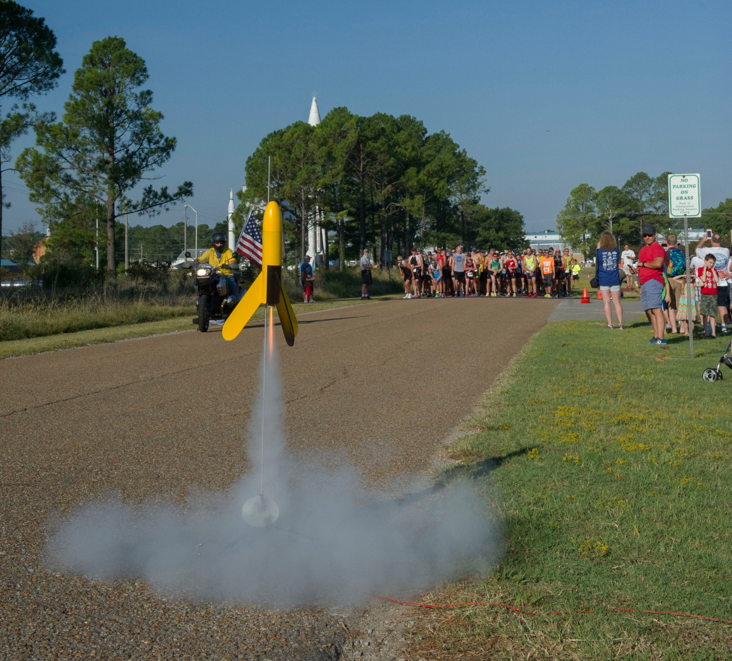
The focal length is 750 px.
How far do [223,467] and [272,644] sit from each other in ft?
8.42

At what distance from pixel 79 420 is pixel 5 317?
1089 centimetres

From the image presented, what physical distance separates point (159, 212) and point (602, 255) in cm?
2154

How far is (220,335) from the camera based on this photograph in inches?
576

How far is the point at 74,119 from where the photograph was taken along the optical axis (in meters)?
29.2

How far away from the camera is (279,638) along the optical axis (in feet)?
9.45

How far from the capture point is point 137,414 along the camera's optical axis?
7098 mm

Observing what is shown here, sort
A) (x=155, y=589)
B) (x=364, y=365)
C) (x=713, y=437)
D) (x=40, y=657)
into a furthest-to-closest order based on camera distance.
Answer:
(x=364, y=365) > (x=713, y=437) > (x=155, y=589) > (x=40, y=657)

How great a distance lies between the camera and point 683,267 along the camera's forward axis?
14.2 meters

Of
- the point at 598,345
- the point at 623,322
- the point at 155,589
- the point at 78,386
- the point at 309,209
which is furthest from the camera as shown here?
the point at 309,209

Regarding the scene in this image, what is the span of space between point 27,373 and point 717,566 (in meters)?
8.98

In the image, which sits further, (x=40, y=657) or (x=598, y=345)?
(x=598, y=345)

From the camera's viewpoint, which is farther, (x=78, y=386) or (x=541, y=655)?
(x=78, y=386)

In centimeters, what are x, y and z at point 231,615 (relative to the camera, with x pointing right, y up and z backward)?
(-55, -117, -307)

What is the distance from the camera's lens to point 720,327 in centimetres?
1512

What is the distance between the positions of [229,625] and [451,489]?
203 cm

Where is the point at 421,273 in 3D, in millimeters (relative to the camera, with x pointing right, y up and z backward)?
(2404, 2458, -32406)

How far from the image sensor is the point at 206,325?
15.5 metres

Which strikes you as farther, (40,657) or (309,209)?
(309,209)

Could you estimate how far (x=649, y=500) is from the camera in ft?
14.3

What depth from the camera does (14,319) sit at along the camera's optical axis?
1652 cm

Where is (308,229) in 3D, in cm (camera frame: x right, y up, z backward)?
(-457, 804, -5975)

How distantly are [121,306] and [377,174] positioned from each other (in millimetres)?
48917
